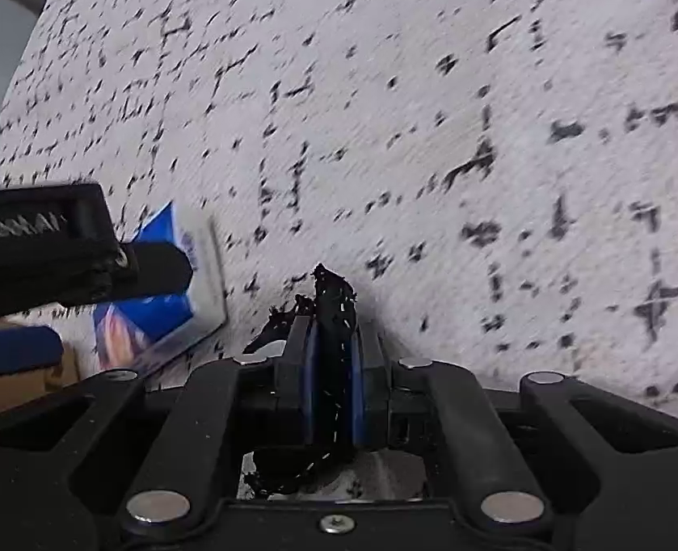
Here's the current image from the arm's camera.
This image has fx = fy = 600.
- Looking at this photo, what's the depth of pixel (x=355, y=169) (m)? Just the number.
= 0.193
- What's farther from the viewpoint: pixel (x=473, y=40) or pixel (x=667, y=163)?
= pixel (x=473, y=40)
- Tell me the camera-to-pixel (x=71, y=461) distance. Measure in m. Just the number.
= 0.066
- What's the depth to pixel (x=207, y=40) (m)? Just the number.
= 0.284
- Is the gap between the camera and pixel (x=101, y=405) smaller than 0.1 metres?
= yes
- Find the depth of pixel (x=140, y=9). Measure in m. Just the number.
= 0.354
